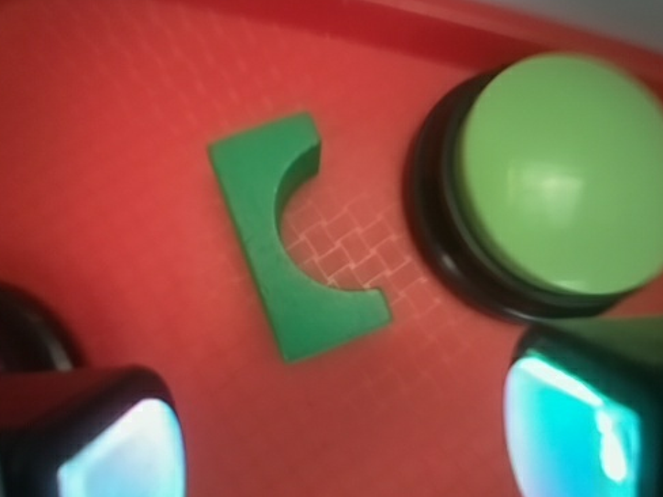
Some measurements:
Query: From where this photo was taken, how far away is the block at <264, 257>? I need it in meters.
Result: ~0.108 meters
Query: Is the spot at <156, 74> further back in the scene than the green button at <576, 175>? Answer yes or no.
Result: Yes
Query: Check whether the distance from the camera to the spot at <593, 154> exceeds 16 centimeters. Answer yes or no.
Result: No
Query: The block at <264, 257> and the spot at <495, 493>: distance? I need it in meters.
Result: ~0.099 meters
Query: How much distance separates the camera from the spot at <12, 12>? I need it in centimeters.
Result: ~13.9 centimeters
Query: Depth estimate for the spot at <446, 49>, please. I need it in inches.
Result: ~5.6 inches
